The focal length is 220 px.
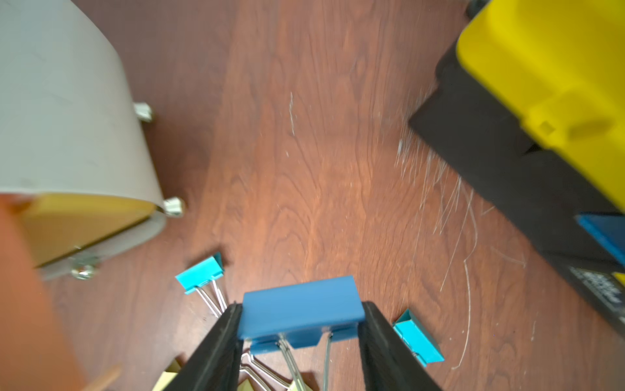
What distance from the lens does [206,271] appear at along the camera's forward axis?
0.855ft

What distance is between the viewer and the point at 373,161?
0.901ft

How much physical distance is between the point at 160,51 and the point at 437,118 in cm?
36.0

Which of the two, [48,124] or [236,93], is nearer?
[48,124]

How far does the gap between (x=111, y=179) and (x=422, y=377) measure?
195 millimetres

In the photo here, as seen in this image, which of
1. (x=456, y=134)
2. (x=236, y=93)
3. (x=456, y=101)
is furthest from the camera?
(x=236, y=93)

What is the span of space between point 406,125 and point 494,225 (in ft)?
0.50

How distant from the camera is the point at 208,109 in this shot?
294 millimetres

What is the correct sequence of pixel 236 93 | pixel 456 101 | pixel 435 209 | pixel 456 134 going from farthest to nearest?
1. pixel 236 93
2. pixel 435 209
3. pixel 456 134
4. pixel 456 101

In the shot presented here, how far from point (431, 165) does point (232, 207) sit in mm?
254

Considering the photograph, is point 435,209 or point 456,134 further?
point 435,209

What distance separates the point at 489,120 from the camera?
162 millimetres

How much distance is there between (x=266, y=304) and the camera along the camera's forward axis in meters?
0.09

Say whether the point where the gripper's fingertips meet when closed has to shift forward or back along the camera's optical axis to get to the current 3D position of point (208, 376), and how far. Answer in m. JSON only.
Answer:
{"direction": "back", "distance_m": 0.037}

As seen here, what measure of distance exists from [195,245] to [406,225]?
26.4cm

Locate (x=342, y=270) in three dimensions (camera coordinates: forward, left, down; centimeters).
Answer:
(26.6, -4.8, 8.9)

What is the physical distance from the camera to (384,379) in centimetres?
7.0

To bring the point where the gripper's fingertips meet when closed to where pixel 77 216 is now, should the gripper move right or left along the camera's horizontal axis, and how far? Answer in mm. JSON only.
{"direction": "left", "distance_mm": 138}

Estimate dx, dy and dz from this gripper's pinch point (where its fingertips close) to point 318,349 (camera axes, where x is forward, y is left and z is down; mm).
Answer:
(164, -17, 122)

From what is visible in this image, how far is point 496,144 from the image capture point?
176 mm

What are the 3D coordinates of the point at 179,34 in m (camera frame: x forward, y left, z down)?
(0.306, 0.172, -0.206)

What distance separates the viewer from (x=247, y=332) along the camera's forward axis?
3.17 inches

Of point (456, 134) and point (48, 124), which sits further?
point (456, 134)

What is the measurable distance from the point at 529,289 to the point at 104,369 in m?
0.52

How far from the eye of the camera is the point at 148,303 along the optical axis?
0.906 feet

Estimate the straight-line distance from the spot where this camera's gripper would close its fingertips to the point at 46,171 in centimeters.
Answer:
15.0

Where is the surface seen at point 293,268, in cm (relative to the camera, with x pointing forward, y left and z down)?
(26.9, 1.1, 8.8)
